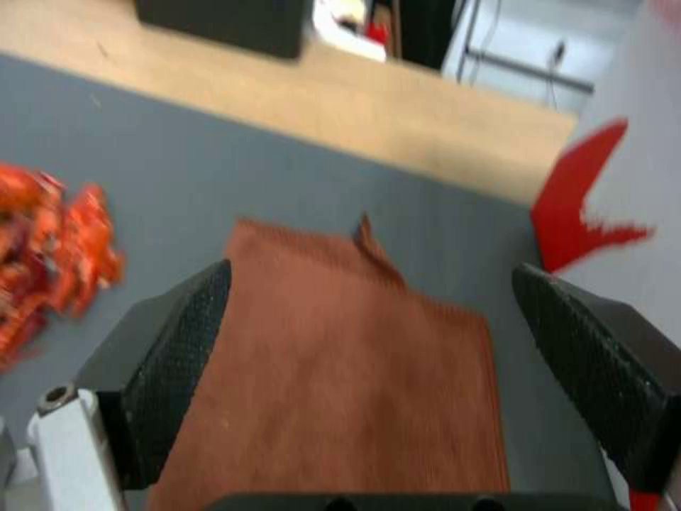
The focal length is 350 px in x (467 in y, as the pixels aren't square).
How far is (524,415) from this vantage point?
217 millimetres

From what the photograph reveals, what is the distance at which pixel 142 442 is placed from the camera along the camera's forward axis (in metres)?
0.07

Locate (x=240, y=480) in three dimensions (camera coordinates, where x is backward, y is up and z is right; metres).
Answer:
(-0.165, -0.079, -0.046)

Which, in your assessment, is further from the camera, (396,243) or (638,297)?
(396,243)

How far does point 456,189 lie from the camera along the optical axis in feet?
1.16

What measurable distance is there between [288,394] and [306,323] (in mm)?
37

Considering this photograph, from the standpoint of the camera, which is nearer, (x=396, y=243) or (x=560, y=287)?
(x=560, y=287)

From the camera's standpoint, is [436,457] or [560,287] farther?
[436,457]

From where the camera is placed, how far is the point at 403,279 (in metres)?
0.26

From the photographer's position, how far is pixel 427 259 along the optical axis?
28.5 cm

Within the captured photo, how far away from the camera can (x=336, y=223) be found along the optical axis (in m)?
0.29

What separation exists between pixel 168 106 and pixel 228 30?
160 mm

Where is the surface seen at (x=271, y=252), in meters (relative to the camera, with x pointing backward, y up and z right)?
(-0.247, 0.003, -0.048)

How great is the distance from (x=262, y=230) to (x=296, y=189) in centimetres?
6.7

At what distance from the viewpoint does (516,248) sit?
30.8cm

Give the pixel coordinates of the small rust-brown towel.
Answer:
(340, 354)

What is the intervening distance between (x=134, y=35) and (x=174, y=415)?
0.52 m

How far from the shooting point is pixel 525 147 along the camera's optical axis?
42.8cm
